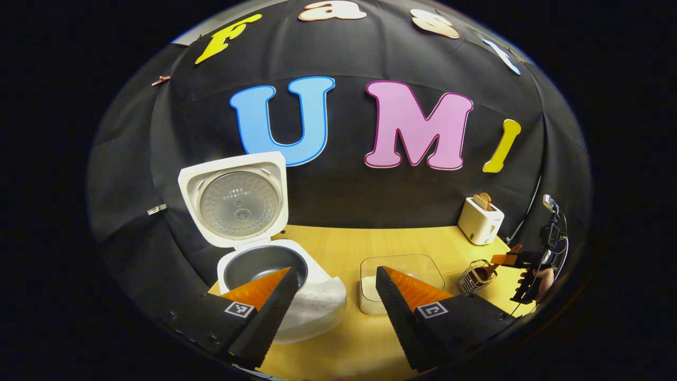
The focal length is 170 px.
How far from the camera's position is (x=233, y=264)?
1.047ft

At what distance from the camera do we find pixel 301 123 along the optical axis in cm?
44.2

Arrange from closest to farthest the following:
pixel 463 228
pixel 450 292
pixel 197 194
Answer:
pixel 197 194
pixel 450 292
pixel 463 228

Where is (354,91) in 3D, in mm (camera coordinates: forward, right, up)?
(382, 45, 321)

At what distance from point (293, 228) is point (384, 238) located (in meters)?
0.413

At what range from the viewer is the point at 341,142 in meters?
0.474

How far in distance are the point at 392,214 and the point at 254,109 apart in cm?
65.4

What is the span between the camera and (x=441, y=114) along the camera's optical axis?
386 mm

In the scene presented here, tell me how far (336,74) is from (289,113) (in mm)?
185

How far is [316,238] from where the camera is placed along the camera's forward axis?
0.684 metres

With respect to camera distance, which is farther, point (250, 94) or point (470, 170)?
point (470, 170)

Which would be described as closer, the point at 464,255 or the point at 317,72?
the point at 317,72

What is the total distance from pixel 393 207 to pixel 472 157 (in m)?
0.378

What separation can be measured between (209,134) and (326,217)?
23.20 inches

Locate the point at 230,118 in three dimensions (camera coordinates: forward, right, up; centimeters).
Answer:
(42.2, -35.3, 28.8)

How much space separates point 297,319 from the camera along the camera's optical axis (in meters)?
0.173

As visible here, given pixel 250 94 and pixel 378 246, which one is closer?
pixel 250 94

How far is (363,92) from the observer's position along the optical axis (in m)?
0.382

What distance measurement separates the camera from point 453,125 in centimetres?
39.8

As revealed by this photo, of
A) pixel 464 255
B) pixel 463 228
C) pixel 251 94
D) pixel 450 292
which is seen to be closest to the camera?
pixel 450 292

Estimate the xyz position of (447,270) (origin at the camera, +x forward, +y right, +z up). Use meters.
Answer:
(0.439, 0.371, -0.289)

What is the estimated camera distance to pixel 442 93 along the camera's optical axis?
344 millimetres

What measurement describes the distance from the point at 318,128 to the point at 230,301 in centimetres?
48.0
